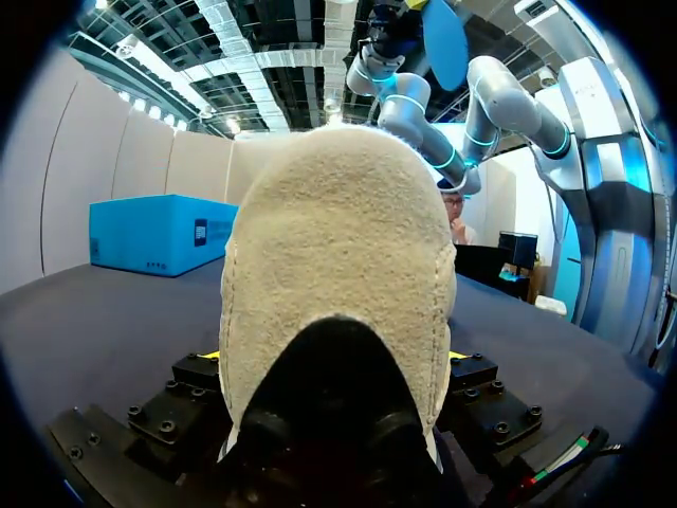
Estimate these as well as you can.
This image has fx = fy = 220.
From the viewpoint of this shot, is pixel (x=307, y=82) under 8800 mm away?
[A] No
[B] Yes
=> B
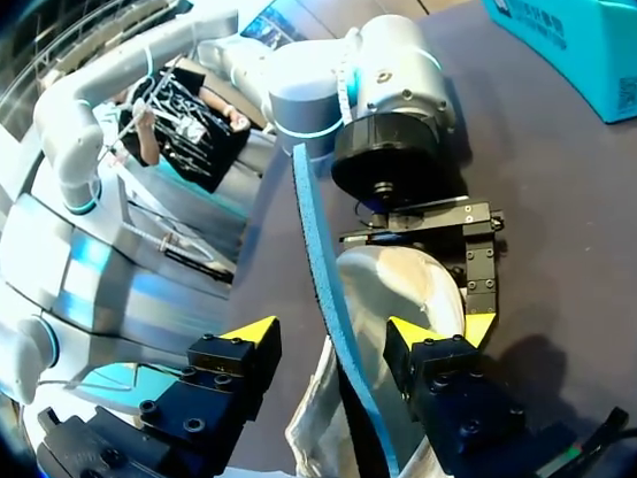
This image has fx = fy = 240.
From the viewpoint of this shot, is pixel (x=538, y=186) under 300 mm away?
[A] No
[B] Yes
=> B
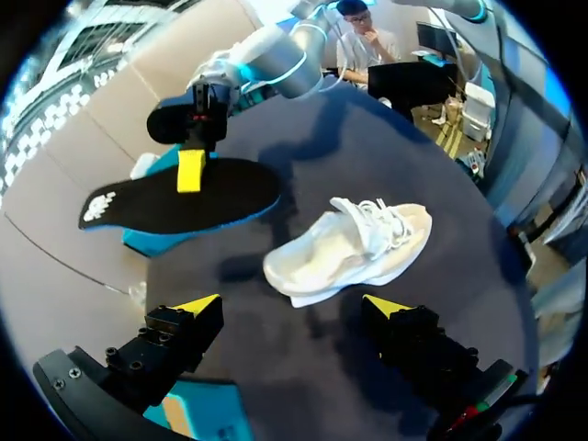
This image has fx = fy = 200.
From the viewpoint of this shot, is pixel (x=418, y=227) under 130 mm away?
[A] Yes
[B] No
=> B
